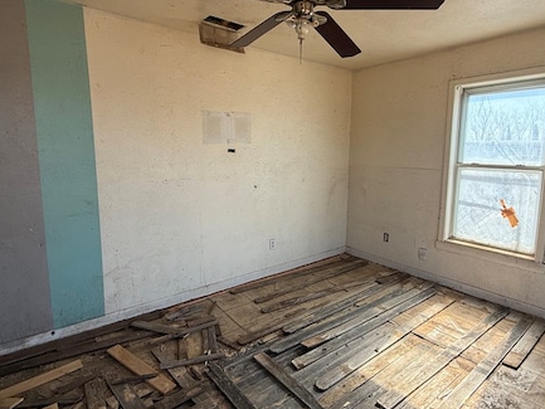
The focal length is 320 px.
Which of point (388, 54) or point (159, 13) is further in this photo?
point (388, 54)

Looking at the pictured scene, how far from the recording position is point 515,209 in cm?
284

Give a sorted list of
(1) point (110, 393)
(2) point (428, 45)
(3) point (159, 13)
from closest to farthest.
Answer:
1. (1) point (110, 393)
2. (3) point (159, 13)
3. (2) point (428, 45)

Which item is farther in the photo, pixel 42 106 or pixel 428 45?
pixel 428 45

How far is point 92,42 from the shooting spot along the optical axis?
8.07ft

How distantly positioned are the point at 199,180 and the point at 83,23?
58.9 inches

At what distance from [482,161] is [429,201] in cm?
66

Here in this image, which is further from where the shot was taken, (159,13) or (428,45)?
(428,45)

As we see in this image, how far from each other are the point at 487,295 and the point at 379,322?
4.12ft

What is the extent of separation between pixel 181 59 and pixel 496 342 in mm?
3504

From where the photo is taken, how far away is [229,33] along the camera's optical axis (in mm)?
2878

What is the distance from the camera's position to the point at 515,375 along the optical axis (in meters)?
2.07

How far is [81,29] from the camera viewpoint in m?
2.41

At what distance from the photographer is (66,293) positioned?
262 cm

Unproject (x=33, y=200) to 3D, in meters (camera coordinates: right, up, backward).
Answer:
(-1.70, 0.03, -2.41)

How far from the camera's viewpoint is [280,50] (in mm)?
3330

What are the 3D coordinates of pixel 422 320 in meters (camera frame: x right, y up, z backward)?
(1.33, -1.01, -2.75)

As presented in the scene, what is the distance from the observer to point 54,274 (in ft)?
8.38

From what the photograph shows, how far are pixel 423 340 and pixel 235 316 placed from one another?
5.16 ft

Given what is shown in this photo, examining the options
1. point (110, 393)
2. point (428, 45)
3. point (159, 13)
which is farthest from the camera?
point (428, 45)

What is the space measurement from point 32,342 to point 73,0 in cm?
252

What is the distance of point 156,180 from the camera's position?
289cm

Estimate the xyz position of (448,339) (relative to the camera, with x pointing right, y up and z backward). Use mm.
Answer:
(1412, -1067, -2485)
